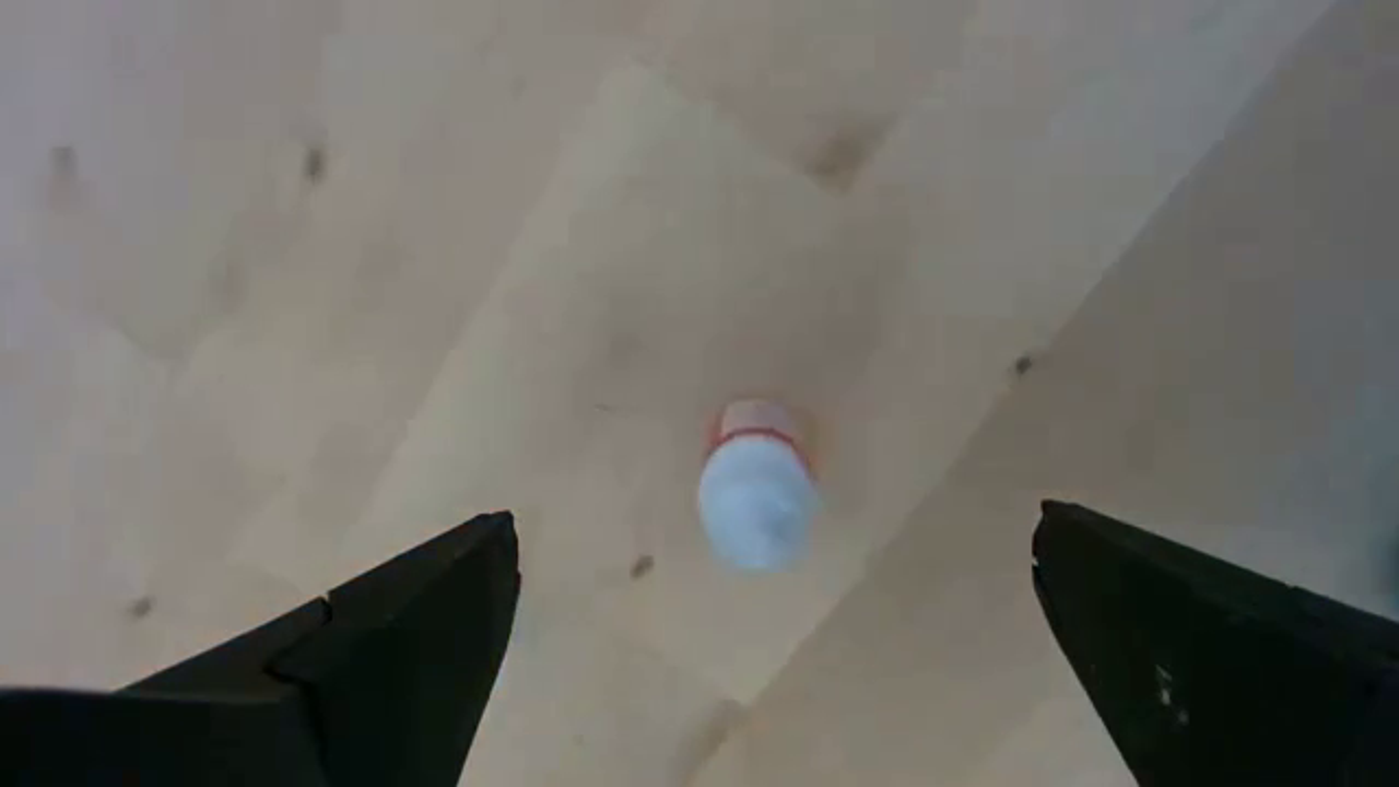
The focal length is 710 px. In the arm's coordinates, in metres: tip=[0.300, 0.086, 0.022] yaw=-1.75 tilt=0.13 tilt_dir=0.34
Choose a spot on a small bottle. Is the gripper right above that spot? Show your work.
Small bottle: at (759, 501)
Going straight down, the gripper lands at: (770, 518)
Offset right in the picture ~ -0.003 m
Offset up in the picture ~ 0.003 m
Picture right, in the arm's axes = (cos(yaw), sin(yaw)) = (cos(-1.75), sin(-1.75)) = (-0.178, -0.984)
Picture up, in the arm's axes = (-sin(yaw), cos(yaw)) = (0.984, -0.178)
Move = offset right * picture right + offset up * picture up = -0.003 * (-0.178, -0.984) + 0.003 * (0.984, -0.178) = (0.003, 0.002) m
New position = tip + move = (0.300, 0.086) + (0.003, 0.002) = (0.303, 0.088) m
Distance to move = sqrt(0.003**2 + 0.002**2) = 0.004 m
Lined up (within 0.02 m)? 0.004 < 0.02, so yes
